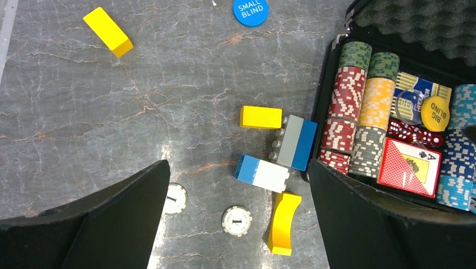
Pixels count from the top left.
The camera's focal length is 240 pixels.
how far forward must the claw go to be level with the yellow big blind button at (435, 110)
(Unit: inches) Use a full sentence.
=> Along the tool axis, the yellow big blind button at (435, 110) sits beyond the tool tip by 6.2 in.
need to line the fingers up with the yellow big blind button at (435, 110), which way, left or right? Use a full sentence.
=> Relative to my fingers, the yellow big blind button at (435, 110) is on my right.
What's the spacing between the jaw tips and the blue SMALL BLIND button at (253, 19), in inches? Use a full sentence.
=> From the end effector fingertips to the blue SMALL BLIND button at (253, 19) it is 10.2 in.
